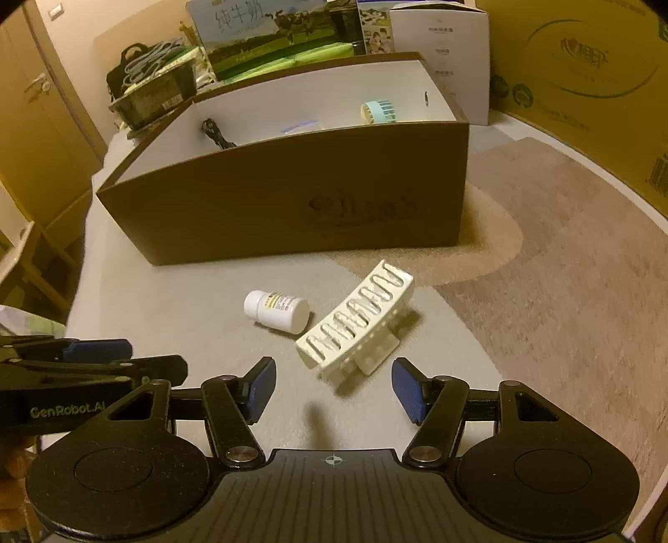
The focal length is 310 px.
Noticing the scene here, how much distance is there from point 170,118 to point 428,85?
34.0 cm

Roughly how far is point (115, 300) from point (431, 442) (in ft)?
1.278

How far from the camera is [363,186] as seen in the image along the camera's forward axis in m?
0.222

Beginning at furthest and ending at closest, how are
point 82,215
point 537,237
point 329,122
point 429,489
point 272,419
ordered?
1. point 82,215
2. point 329,122
3. point 537,237
4. point 272,419
5. point 429,489

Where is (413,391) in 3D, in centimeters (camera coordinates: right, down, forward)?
(2.8, 3.5, 10.1)

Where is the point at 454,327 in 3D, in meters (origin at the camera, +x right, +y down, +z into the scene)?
(0.091, 0.029, 0.221)

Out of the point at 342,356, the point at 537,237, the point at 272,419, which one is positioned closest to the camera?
the point at 342,356

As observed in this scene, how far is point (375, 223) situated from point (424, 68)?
8.55 inches

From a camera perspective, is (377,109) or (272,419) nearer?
(272,419)

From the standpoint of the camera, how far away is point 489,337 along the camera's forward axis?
0.688 ft

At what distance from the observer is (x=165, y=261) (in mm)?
323

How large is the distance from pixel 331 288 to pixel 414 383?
0.551ft

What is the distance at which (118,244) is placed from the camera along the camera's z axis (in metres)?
0.390

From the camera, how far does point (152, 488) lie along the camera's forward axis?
1.63 inches

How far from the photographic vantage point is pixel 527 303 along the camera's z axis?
21.7cm

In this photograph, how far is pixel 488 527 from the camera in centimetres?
3.6

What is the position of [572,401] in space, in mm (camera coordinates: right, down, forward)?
(171, 80, 163)

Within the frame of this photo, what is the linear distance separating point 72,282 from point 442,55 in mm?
1772

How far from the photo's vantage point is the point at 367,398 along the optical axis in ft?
0.670

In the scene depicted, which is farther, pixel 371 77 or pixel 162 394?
pixel 371 77

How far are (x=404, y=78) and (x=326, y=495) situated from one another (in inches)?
17.47

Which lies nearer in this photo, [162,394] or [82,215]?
[162,394]

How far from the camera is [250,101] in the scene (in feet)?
1.273
